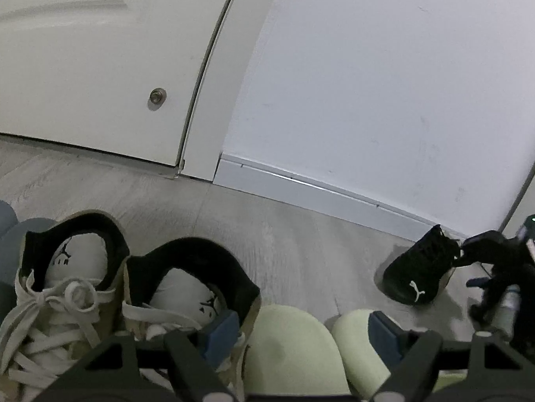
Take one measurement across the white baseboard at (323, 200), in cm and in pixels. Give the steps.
True size ≈ 5.8 cm
Endpoints: (320, 213), (328, 185)
Size in the image = √((328 - 320)² + (213 - 185)²) = 29 px
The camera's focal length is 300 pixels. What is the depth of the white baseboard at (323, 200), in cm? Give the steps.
Distance = focal length · true size / size in the image = 300 · 5.8 / 29 = 60.0 cm
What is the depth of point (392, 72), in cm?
47.1
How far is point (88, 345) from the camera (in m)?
0.134
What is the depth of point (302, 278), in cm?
39.3
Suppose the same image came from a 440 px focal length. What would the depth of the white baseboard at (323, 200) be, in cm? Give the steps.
Distance = focal length · true size / size in the image = 440 · 5.8 / 29 = 88.0 cm
